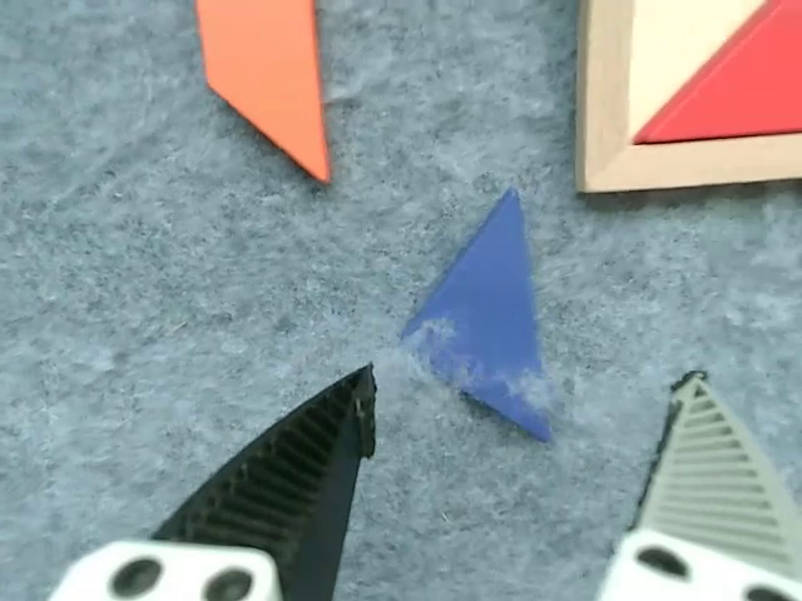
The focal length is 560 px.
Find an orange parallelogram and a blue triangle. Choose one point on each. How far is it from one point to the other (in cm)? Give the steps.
Orange parallelogram: pixel (260, 43), depth ≈ 12.6 cm
Blue triangle: pixel (483, 297), depth ≈ 13.8 cm
Offset in the image plane ≈ 7.6 cm
Depth offset = 13.8 - 12.6 = 1.2 cm
Total distance = √(offset in the image plane² + depth offset²) = √(7.6² + 1.2²) = 7.7 cm
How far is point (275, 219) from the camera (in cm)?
14.5
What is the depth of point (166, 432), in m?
0.161
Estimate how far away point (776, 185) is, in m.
0.137
